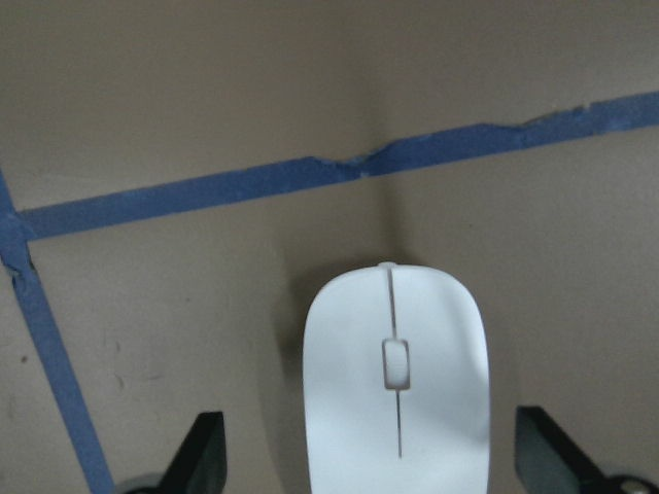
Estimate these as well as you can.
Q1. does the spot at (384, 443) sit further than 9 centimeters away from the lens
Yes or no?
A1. Yes

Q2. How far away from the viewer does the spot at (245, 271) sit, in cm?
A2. Approx. 15.8 centimeters

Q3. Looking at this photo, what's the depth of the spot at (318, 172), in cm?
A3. Approx. 15.0 centimeters

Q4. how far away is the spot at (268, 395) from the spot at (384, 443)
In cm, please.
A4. Approx. 4.6 centimeters

